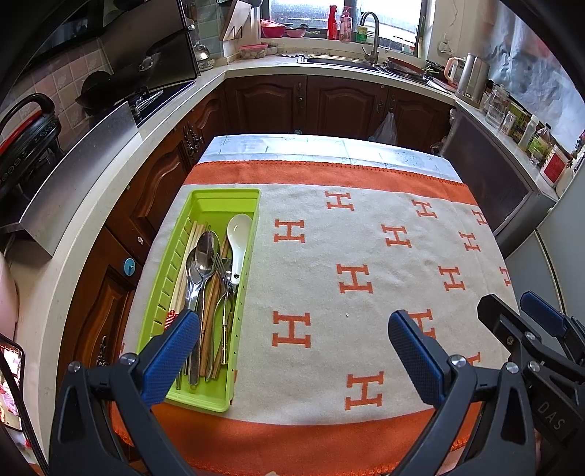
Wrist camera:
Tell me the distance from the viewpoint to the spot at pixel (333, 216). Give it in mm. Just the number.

360

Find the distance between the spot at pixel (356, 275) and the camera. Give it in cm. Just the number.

30.2

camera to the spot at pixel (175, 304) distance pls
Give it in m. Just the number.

0.265

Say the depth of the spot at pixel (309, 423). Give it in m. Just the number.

0.194

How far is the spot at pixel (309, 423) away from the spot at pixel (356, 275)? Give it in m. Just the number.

0.203

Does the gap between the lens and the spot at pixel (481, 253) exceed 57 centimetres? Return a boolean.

False

